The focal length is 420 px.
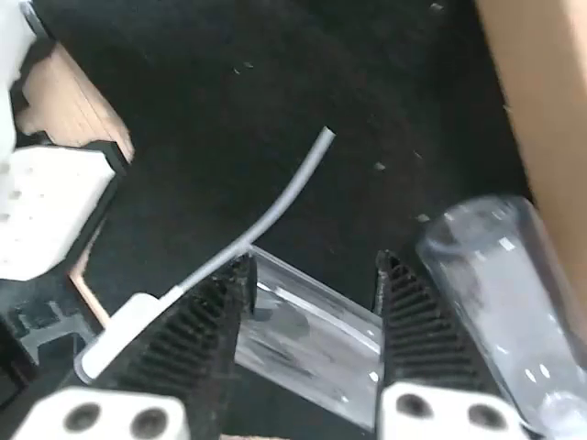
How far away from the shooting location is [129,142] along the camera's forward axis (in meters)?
0.172

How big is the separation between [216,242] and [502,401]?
0.421 feet

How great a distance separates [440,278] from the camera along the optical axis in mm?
154

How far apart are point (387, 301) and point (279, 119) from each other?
8.8 cm

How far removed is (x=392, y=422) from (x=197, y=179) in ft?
0.414

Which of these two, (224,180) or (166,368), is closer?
(166,368)

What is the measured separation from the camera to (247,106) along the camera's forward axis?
166 millimetres

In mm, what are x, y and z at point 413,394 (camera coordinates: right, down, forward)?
(24, 34, 78)

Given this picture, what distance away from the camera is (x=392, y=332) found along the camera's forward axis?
9.9 cm

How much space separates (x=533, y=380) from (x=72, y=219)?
194 millimetres

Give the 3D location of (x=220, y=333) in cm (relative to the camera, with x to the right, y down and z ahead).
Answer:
(-1.6, 2.9, 10.1)

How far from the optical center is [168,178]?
0.175m

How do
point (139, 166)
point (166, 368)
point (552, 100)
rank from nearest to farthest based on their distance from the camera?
point (166, 368) < point (552, 100) < point (139, 166)

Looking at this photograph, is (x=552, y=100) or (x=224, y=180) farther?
(x=224, y=180)

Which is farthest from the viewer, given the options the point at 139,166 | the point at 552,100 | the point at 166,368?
the point at 139,166

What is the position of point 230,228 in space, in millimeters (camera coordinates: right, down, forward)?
(-25, 6, 180)

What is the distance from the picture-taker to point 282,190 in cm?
17.4

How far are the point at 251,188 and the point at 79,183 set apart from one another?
0.225 feet

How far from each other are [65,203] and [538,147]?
18.3 centimetres

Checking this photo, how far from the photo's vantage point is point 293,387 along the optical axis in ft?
0.644

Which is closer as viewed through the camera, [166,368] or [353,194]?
[166,368]

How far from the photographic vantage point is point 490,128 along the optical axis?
0.166 meters

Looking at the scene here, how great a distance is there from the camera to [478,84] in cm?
16.2
